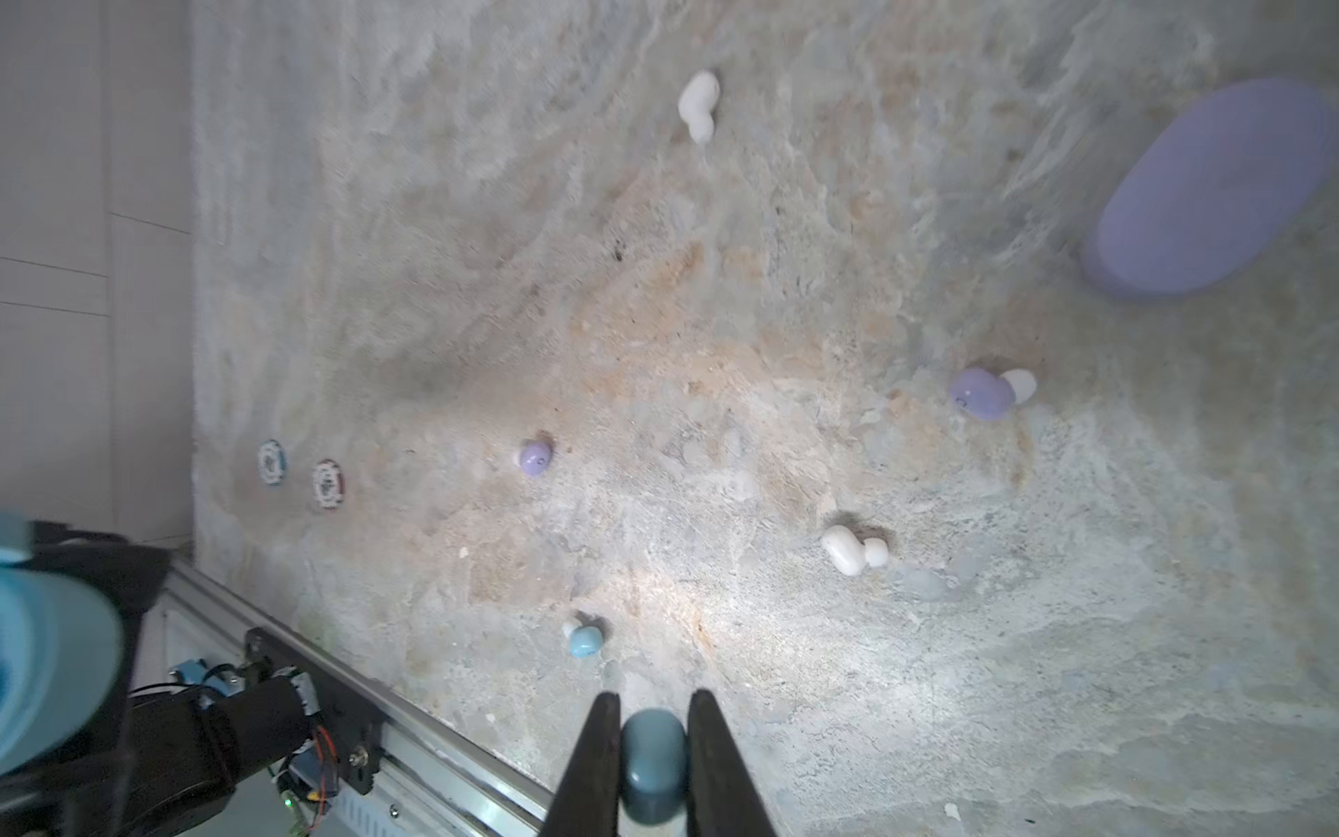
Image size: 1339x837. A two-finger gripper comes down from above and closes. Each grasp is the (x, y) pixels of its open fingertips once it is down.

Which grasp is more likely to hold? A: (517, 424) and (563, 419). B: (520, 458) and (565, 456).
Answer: B

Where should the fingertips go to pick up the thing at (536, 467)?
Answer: [[529, 410], [554, 504]]

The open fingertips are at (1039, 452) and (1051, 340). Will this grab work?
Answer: No

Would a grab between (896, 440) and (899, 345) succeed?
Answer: No

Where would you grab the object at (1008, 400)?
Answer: [[979, 446], [992, 340]]

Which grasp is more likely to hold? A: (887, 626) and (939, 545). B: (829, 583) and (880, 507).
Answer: B

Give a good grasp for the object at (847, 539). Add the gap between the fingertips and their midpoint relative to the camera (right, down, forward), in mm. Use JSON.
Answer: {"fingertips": [[838, 589], [868, 505]], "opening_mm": 40, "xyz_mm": [95, 41, 215]}

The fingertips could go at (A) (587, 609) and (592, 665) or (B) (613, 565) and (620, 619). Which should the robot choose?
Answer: A

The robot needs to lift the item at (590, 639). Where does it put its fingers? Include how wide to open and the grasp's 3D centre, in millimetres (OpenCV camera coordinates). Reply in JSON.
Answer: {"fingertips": [[585, 605], [597, 668]], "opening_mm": 35, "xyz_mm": [-33, 105, 285]}

